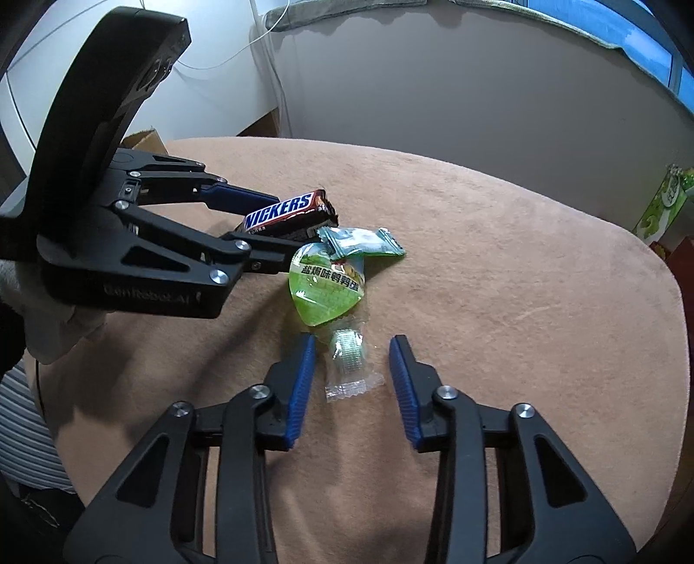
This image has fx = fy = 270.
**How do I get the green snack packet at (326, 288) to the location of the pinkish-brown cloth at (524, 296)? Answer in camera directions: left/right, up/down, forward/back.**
right: 112mm; down: 6mm; forward: 2mm

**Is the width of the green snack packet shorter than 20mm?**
no

